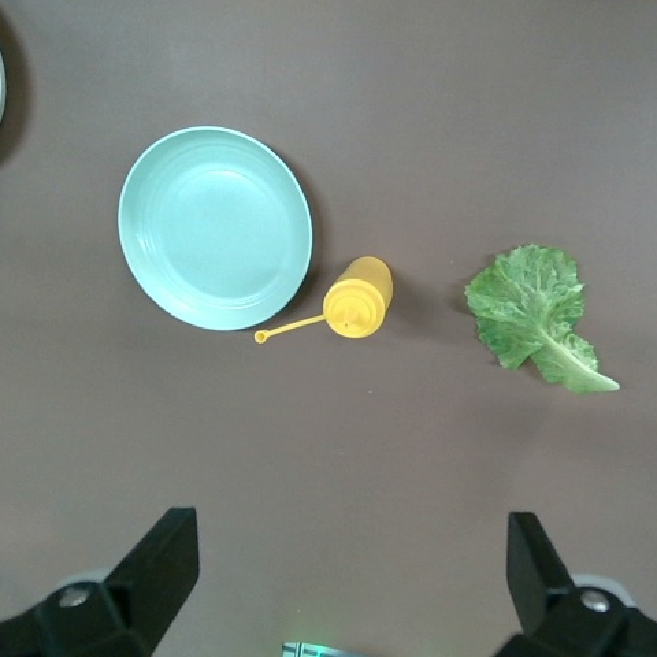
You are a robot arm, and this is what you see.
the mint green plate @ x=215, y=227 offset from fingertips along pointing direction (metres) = 0.394
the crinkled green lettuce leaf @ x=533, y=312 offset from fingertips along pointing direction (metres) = 0.360
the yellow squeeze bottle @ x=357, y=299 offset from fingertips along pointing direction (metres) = 0.245
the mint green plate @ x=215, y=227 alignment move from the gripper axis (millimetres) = 166 left and 120 up
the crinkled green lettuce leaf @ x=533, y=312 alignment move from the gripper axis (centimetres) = 15.2 right and 3.6 up
